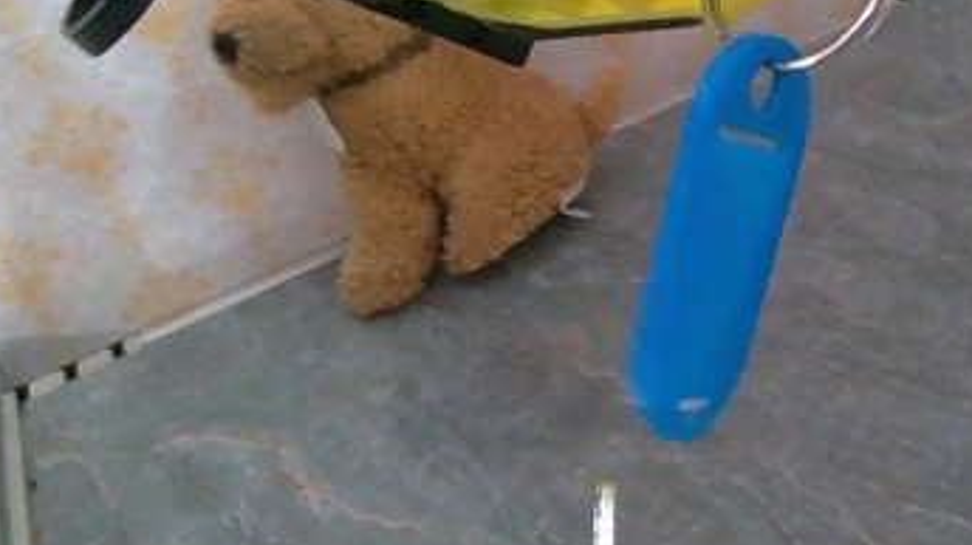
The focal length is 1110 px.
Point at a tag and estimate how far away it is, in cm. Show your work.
Location: (736, 170)
Endpoints: (662, 222), (777, 252)
Size in the image = √((777 − 662)² + (252 − 222)²) = 119 px
True size ≈ 1.4 cm
Distance = focal length × true size ÷ size in the image = 1110 × 1.4 ÷ 119 = 13.1 cm
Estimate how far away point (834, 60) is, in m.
0.75
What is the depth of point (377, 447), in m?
0.54
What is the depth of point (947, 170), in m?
0.62
